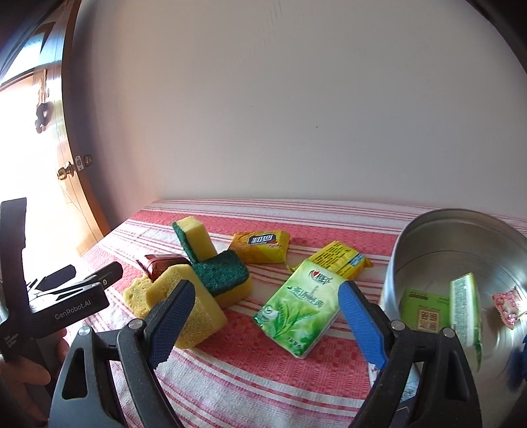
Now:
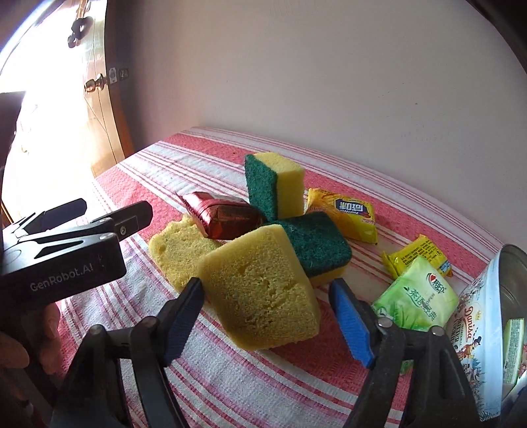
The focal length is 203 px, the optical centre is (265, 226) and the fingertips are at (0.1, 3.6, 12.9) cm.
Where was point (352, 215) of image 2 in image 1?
[261, 245]
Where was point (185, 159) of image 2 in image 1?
[147, 231]
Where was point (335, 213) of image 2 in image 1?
[246, 248]
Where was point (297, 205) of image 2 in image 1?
[208, 250]
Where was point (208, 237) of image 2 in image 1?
[153, 282]
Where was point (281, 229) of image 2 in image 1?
[186, 266]
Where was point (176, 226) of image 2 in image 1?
[138, 281]
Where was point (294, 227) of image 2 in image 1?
[206, 265]
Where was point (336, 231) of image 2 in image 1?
[236, 261]
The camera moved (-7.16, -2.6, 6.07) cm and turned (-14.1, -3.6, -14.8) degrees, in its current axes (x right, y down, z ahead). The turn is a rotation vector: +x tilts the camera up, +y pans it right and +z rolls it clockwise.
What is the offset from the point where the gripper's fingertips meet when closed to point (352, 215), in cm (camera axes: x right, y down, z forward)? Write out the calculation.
Same point in image 1: (261, 245)
Lens distortion: too large to triangulate
Depth ≈ 18.0 cm
Right of the camera ≈ 8.3 cm
Down from the camera ≈ -1.0 cm
Offset = (right, down, depth) - fingertips = (8.3, -1.0, 18.0) - (0.1, 3.6, 12.9) = (8.2, -4.6, 5.1) cm
Would the fingertips close on that exact spot? no
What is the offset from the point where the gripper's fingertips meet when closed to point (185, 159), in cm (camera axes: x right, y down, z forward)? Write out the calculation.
Same point in image 1: (147, 231)
Lens distortion: too large to triangulate
Depth ≈ 30.5 cm
Right of the camera ≈ -13.3 cm
Down from the camera ≈ -11.1 cm
Offset = (right, down, depth) - fingertips = (-13.3, -11.1, 30.5) - (0.1, 3.6, 12.9) = (-13.4, -14.7, 17.6) cm
Would the fingertips close on that exact spot? no
